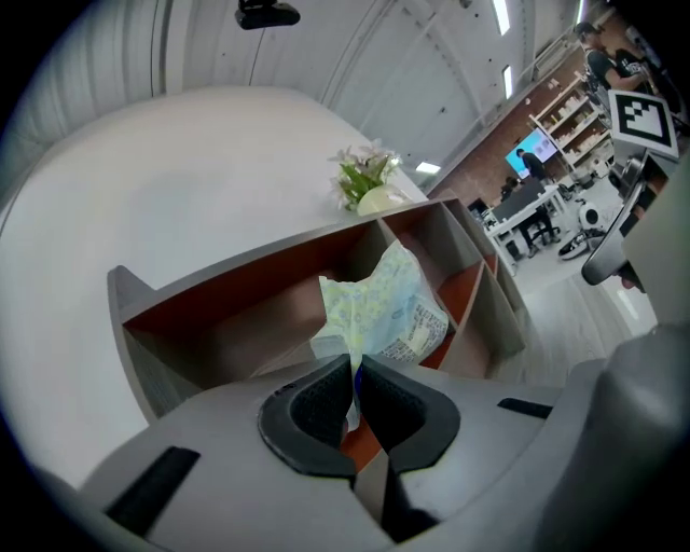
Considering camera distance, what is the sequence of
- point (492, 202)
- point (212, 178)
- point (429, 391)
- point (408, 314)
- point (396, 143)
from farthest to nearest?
point (492, 202), point (396, 143), point (212, 178), point (408, 314), point (429, 391)

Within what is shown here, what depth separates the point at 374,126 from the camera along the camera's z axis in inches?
69.53

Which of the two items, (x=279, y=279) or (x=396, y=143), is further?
(x=396, y=143)

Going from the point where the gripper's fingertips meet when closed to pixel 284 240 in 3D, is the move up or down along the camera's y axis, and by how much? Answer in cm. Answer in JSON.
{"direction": "up", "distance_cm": 8.8}

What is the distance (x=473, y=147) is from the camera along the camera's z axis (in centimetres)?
300.1

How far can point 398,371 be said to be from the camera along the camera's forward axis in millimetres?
77

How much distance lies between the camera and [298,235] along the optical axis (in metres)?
0.159

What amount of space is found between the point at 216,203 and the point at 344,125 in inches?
36.00

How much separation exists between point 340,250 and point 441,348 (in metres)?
0.208

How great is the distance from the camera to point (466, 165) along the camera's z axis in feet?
11.204

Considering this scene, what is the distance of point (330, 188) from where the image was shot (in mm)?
417

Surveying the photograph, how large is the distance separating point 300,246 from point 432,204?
0.375 meters

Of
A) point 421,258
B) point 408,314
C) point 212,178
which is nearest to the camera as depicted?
point 408,314

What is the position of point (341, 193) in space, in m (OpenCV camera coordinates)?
(-0.016, -0.189, 0.346)

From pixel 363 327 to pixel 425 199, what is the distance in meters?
0.787

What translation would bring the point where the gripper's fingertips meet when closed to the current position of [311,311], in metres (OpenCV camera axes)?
(-0.069, 0.004, 0.152)

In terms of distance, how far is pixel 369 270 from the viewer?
0.920 feet

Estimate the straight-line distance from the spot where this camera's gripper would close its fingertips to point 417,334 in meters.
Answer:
0.044

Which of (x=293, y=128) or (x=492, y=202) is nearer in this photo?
(x=293, y=128)

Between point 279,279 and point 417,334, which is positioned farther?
point 279,279

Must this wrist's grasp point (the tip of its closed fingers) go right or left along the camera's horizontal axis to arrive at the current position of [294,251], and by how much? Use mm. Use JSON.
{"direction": "left", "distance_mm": 64}

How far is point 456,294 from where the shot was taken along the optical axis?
1.053 ft

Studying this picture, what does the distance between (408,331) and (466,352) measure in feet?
1.485

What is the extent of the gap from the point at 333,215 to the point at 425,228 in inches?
11.44

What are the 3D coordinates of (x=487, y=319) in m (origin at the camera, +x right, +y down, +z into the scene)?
(0.447, 0.139, 0.418)

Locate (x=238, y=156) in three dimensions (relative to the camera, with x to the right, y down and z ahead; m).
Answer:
(-0.293, -0.322, 0.330)

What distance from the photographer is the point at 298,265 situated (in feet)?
0.674
